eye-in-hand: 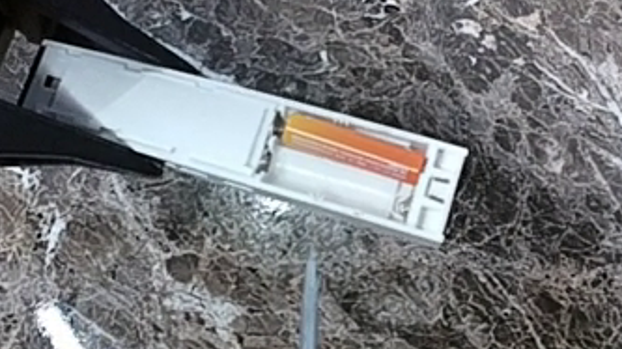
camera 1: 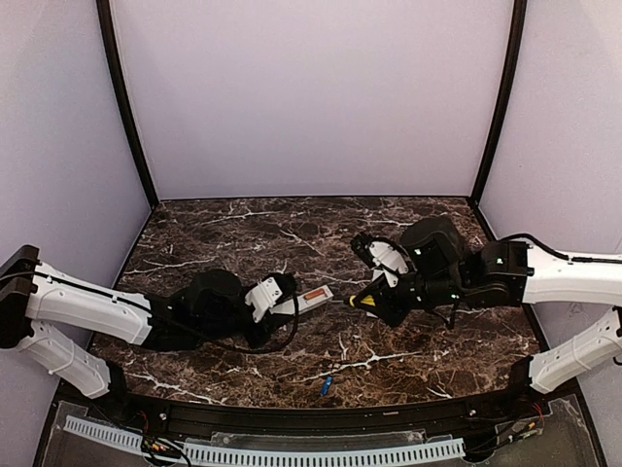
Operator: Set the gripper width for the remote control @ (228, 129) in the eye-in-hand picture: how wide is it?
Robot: Approximately 1.2 inches.
